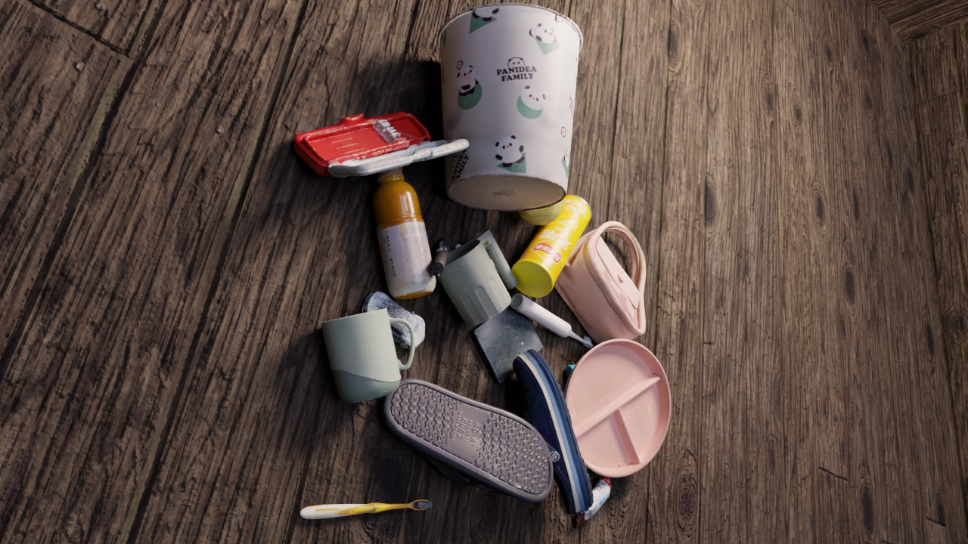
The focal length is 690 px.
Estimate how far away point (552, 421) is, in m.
1.01
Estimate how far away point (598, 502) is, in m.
1.12
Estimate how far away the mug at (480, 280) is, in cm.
104.2
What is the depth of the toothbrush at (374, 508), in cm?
87.7
